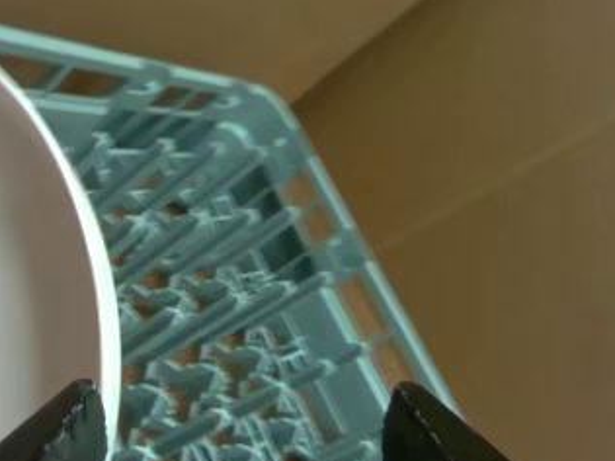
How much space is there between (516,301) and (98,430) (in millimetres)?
570

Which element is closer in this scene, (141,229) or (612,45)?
(141,229)

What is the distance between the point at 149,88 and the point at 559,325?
42.2 cm

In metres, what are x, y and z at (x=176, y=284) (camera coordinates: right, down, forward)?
(-0.086, 0.035, 0.412)

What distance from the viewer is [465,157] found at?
63.0 cm

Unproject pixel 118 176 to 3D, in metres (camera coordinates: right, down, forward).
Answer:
(-0.119, -0.034, 0.387)

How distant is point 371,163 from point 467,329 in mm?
191

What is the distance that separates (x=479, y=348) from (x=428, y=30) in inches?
12.43

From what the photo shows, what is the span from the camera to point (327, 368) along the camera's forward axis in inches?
18.08

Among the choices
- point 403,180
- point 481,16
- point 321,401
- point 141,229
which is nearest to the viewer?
point 141,229

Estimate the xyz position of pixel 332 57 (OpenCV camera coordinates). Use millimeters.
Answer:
(24, -171, 620)

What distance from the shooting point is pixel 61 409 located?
0.263 feet

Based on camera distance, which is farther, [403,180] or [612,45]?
[403,180]

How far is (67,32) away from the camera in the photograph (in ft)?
1.25

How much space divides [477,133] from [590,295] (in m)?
0.17

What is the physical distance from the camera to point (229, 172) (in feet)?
1.59

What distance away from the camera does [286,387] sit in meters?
0.45

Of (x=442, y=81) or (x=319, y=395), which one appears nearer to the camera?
(x=319, y=395)

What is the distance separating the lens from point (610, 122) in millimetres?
567

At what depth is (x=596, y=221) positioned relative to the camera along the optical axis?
22.75 inches

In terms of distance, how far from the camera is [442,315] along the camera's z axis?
2.143 ft

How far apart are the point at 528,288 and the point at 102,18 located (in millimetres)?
442

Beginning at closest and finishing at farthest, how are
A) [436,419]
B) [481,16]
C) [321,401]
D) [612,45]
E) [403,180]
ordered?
[436,419]
[321,401]
[612,45]
[481,16]
[403,180]
